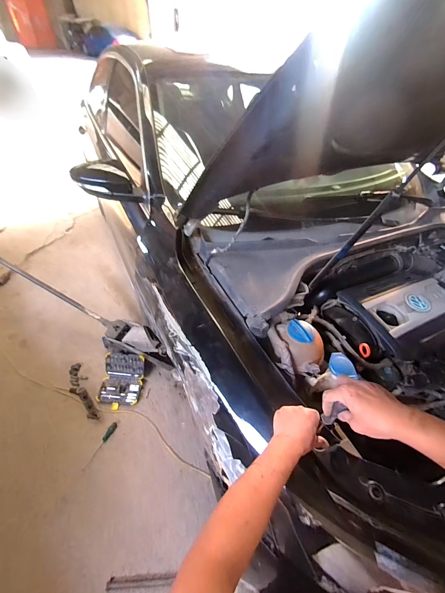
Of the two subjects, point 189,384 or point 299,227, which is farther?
point 299,227

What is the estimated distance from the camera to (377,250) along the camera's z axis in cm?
120.9

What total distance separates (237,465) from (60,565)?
1099 mm

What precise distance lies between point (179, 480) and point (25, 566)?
652 mm

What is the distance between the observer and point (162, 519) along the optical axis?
119.6cm

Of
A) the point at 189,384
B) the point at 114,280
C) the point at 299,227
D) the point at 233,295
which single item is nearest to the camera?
the point at 189,384

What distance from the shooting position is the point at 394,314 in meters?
0.89

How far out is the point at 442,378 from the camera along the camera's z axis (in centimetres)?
79.8

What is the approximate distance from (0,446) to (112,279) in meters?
1.44

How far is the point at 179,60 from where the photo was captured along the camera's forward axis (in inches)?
72.81

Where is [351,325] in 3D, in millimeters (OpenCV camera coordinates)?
(430, 98, 879)

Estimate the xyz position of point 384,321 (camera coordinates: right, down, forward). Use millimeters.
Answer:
(525, 82, 854)

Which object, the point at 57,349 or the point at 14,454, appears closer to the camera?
the point at 14,454

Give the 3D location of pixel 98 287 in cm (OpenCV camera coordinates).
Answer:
(-113.5, -8.3, 240.1)

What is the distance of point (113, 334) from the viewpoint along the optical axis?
1.76 metres

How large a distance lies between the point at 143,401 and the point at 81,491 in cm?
48.7

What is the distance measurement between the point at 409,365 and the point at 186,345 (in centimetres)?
68.6

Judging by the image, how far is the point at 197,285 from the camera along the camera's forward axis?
0.87 meters

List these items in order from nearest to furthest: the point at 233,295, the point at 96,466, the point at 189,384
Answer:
the point at 189,384 → the point at 233,295 → the point at 96,466

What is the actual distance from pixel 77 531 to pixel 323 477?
1.24m

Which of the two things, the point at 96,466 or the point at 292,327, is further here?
the point at 96,466

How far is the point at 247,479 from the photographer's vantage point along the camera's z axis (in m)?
0.42

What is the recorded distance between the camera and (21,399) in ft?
5.29
